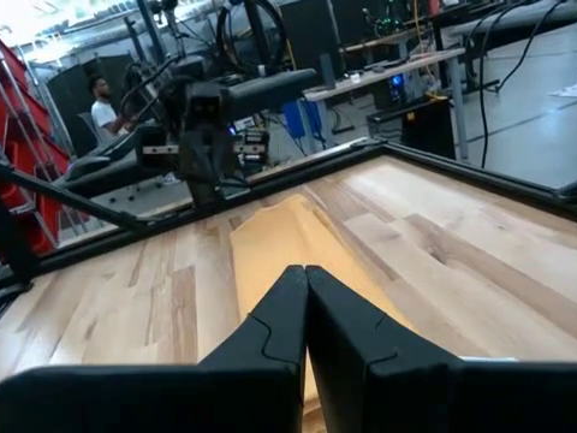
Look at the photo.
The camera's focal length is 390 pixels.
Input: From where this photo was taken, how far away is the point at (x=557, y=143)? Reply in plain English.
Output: It's 2.60 m away.
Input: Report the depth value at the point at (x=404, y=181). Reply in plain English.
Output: I'd estimate 0.64 m.
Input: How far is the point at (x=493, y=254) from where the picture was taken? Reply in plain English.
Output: It's roughly 0.40 m from the lens.
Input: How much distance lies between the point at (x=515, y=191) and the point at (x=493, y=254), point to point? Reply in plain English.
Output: Close to 0.14 m.
